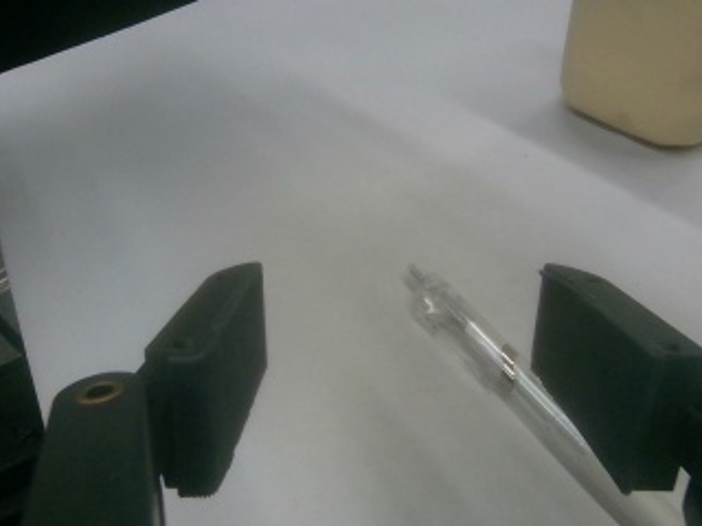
Input: Work out how far pixel [540, 84] is from the camera's viewpoint. Answer in millimetres. Digits only.
Output: 291
Input: Tell me the distance from the camera to pixel [615, 399]. Answer in millimetres. Digits only.
Output: 75
Input: Tell me how far it is between pixel [540, 84] and pixel [536, 99]. Answer in millimetres. Digits only.
Output: 17
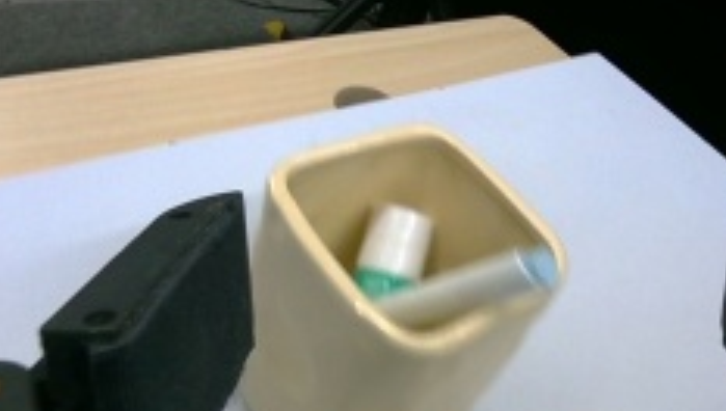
Input: Work out how far pixel [113, 238] is from the camera's viewpoint. Answer in millimetres. Digits only.
Output: 326
Input: Tell me the distance from the camera to pixel [447, 213]. Answer in millimetres. Digits only.
Output: 264
Input: Tell me how far it is between pixel [609, 281] and pixel [627, 368]. Answer in millimetres. Digits only.
Output: 60
